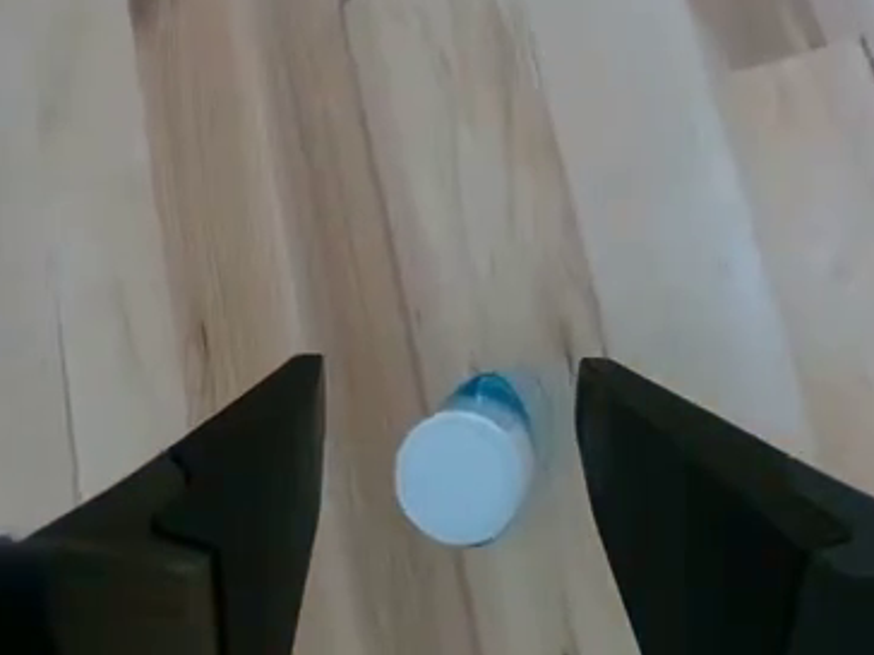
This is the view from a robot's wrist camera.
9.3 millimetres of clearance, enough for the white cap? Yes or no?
no

